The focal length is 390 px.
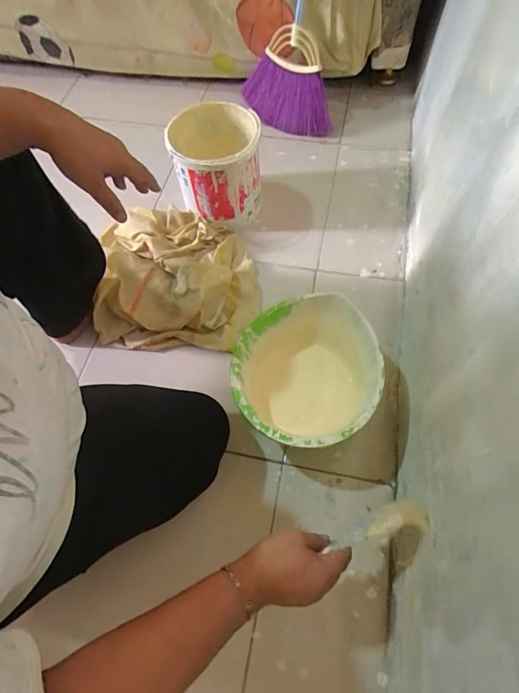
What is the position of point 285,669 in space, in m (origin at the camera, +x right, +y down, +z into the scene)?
(0.035, 0.433, 0.521)

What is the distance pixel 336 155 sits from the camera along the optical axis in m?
1.041

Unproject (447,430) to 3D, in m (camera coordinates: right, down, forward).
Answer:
(0.227, 0.101, 0.467)

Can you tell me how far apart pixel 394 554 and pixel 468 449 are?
274 millimetres

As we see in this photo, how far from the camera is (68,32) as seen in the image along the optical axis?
1.168m

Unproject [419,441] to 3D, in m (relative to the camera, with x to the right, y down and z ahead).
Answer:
(0.237, 0.141, 0.575)

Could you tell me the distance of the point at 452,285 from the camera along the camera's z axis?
52.4 centimetres

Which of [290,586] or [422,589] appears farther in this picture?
[422,589]

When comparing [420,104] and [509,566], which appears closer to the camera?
[509,566]

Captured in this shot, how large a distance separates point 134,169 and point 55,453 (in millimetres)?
370

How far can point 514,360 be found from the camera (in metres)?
0.336

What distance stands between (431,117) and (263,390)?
78.9 centimetres

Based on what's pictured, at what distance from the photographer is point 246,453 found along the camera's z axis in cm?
66.1

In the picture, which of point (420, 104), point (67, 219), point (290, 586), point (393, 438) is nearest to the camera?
point (290, 586)

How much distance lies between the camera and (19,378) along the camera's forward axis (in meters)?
0.266

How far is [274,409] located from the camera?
2.220 ft

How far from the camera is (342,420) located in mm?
638

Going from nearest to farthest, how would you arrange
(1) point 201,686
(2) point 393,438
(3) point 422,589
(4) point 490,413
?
1. (4) point 490,413
2. (3) point 422,589
3. (1) point 201,686
4. (2) point 393,438

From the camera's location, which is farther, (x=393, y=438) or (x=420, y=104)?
(x=420, y=104)

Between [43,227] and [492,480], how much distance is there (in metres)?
0.820

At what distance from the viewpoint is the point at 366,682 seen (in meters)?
0.509

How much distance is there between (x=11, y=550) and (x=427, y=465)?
0.478m

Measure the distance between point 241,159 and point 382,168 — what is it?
0.432m
